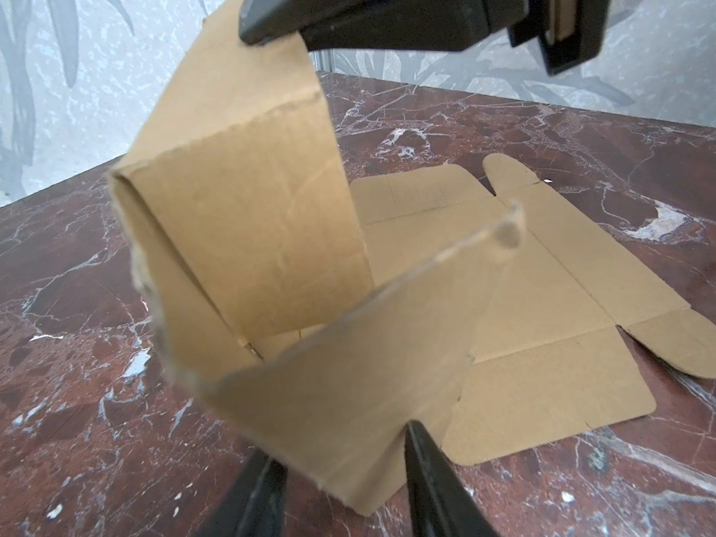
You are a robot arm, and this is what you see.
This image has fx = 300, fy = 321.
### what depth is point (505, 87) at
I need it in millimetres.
517 mm

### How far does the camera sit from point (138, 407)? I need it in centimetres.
18.5 cm

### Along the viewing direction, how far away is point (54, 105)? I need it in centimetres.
39.9 cm

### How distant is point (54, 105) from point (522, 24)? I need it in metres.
0.575 m

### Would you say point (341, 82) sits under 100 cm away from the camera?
yes

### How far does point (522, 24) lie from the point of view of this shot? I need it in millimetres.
100 mm

